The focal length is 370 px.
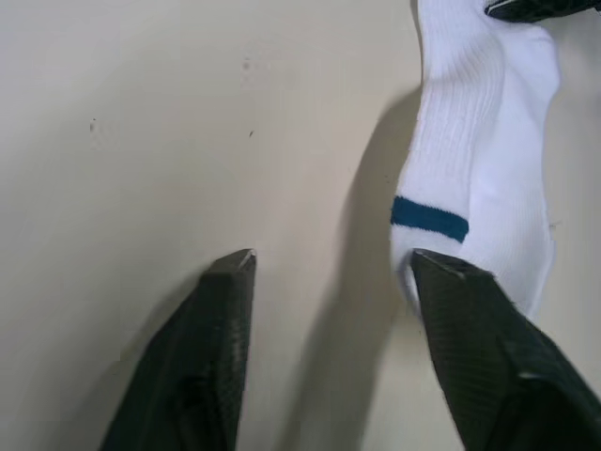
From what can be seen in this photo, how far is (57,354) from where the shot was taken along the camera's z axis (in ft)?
0.26

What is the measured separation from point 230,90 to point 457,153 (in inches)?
3.05

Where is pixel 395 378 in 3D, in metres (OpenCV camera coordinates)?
(0.027, 0.044, 0.106)

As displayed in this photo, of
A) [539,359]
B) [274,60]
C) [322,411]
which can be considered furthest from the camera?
[274,60]

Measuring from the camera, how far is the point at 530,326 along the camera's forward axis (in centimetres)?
6.5

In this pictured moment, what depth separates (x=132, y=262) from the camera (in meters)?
0.09

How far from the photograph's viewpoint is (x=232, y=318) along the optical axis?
0.07m

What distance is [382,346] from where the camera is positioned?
109mm

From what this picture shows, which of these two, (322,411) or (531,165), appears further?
(531,165)

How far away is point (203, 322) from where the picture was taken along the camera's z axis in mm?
66

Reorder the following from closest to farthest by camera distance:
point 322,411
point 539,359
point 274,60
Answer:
1. point 539,359
2. point 322,411
3. point 274,60

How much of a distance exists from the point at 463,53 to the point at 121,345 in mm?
162

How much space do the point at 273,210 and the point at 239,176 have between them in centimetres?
1.5

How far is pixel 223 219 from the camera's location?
10.6 cm

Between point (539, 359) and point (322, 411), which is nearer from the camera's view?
point (539, 359)

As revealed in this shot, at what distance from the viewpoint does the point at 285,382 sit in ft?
0.31

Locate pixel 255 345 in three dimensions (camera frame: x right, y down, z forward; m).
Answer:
(-0.012, 0.031, 0.096)

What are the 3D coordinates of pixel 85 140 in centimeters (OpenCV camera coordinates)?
(-5.9, -2.3, 10.0)

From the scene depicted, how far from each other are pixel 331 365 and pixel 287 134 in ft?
0.24

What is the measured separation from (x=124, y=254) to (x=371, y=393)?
3.00 inches

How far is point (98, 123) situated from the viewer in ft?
0.34

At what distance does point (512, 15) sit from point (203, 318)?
9.42 inches
